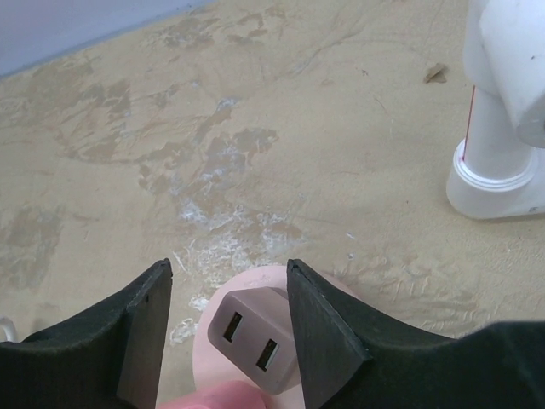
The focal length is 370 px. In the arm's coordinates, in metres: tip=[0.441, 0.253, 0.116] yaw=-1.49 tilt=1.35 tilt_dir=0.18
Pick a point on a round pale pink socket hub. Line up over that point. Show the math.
Round pale pink socket hub: at (215, 371)
Going straight down, the gripper lands at: (240, 282)
Error right in the image ≈ -0.040 m
Error up in the image ≈ -0.028 m
Image right, in the arm's axes = (cos(yaw), sin(yaw)) = (cos(-1.49), sin(-1.49)) = (0.081, -0.997)
Image up, in the arm's axes = (-sin(yaw), cos(yaw)) = (0.997, 0.081)
Move = error right * image right + error up * image up = -0.040 * (0.081, -0.997) + (-0.028) * (0.997, 0.081) = (-0.031, 0.038) m
New position = tip + move = (0.441, 0.253) + (-0.031, 0.038) = (0.410, 0.291) m
Length of the move = sqrt((-0.031)^2 + 0.038^2) = 0.049 m
Lined up before the move (within 0.02 m)? 0.049 >= 0.02, so no
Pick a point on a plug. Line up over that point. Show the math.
Plug: at (250, 325)
Going straight down, the gripper lands at: (240, 282)
Error right in the image ≈ 0.005 m
Error up in the image ≈ -0.020 m
Image right, in the arm's axes = (cos(yaw), sin(yaw)) = (cos(-1.49), sin(-1.49)) = (0.081, -0.997)
Image up, in the arm's axes = (-sin(yaw), cos(yaw)) = (0.997, 0.081)
Move = error right * image right + error up * image up = 0.005 * (0.081, -0.997) + (-0.020) * (0.997, 0.081) = (-0.020, -0.007) m
New position = tip + move = (0.441, 0.253) + (-0.020, -0.007) = (0.421, 0.246) m
Length of the move = sqrt((-0.020)^2 + (-0.007)^2) = 0.021 m
Lined up before the move (within 0.02 m)? 0.021 >= 0.02, so no
